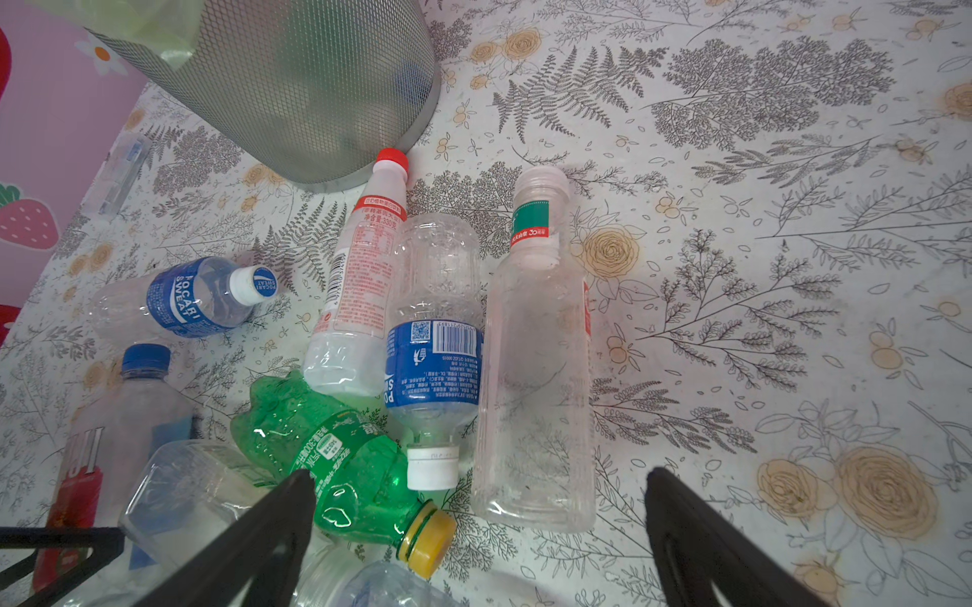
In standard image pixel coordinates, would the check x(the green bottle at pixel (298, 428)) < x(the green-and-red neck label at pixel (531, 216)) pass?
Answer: yes
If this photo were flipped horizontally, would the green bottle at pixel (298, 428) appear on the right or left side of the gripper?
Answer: right
